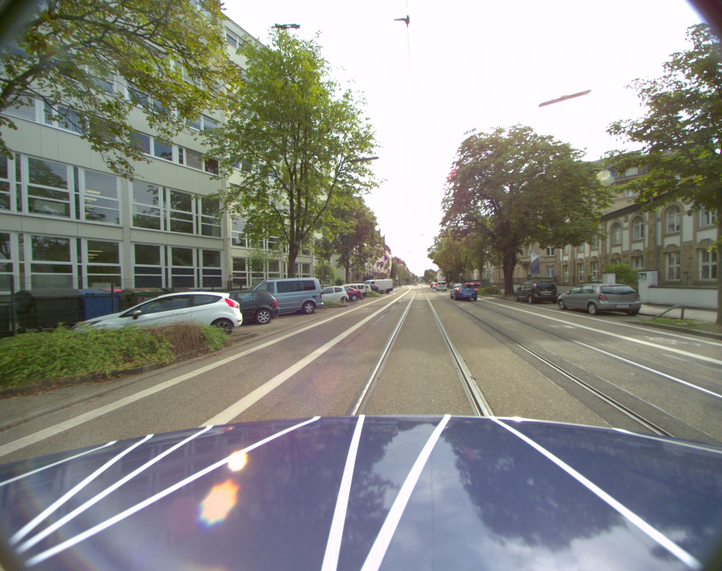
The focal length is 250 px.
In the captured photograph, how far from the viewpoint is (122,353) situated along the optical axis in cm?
488

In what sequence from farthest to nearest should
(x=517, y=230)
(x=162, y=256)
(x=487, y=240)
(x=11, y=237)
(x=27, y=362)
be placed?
1. (x=487, y=240)
2. (x=517, y=230)
3. (x=162, y=256)
4. (x=11, y=237)
5. (x=27, y=362)

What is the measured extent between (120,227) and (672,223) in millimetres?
38125

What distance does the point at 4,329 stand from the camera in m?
7.57

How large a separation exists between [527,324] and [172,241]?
2019 cm

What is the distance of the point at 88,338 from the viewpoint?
4.84 meters

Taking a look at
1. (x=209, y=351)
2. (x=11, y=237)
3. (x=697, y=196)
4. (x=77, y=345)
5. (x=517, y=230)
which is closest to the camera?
(x=77, y=345)

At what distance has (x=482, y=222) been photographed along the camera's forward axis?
89.1 feet

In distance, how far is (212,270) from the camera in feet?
60.0

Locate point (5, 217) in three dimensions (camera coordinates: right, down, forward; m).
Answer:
(-16.21, -3.19, 11.51)

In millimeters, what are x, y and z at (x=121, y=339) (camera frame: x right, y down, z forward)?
(-4891, 1043, 5151)

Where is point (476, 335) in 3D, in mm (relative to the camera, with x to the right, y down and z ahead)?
(3493, 1441, 7764)

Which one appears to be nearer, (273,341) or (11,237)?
(273,341)

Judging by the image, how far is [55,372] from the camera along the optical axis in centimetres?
411

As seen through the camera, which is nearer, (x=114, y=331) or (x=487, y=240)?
(x=114, y=331)

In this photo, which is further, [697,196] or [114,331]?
[697,196]

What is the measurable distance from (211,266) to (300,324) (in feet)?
42.0

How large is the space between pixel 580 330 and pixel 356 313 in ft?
32.0

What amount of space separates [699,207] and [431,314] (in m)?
9.34

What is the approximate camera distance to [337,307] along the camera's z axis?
17.1 m

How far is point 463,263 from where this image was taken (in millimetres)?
56052

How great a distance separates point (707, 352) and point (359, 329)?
8867 mm

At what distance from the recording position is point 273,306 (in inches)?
416
